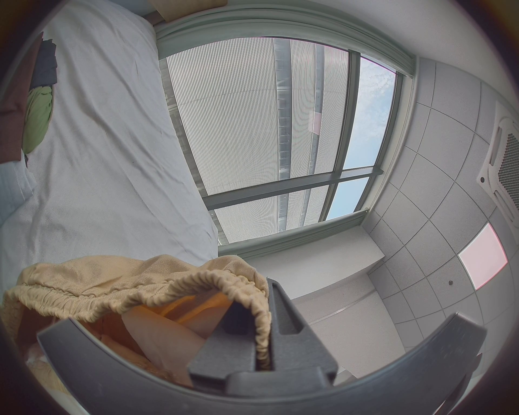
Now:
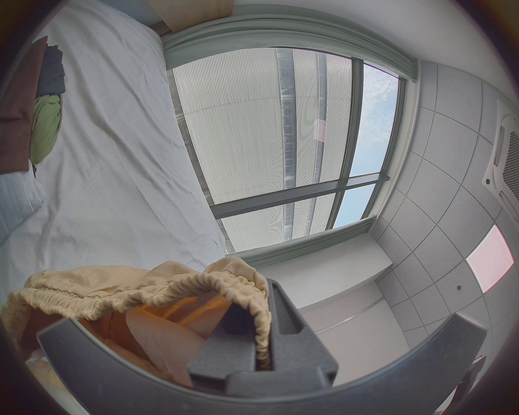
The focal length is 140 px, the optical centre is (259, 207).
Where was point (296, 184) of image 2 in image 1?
[290, 176]
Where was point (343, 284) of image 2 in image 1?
[335, 276]
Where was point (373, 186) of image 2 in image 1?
[366, 179]
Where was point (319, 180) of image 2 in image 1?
[313, 172]
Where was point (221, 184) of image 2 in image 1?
[215, 176]
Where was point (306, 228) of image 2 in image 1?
[300, 220]
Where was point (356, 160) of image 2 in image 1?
[351, 153]
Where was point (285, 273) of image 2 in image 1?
[277, 264]
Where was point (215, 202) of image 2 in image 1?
[208, 193]
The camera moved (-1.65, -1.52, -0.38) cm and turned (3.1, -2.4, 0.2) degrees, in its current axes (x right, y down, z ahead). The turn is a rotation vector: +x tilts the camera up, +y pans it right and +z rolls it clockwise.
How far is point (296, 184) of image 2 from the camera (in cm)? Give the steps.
Same point in image 1: (290, 176)
Lens distortion: small
With the camera's turn undone = (290, 176) rotated by (-3.1, 2.4, -0.2) degrees = (296, 183)
Disparity in y = 183 − 184 = -1 px, too small to triangulate
Estimated depth ≈ 159.2 cm
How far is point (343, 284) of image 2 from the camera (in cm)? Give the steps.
Same point in image 1: (335, 276)
Lens distortion: too large to triangulate
Estimated depth ≈ 174.9 cm
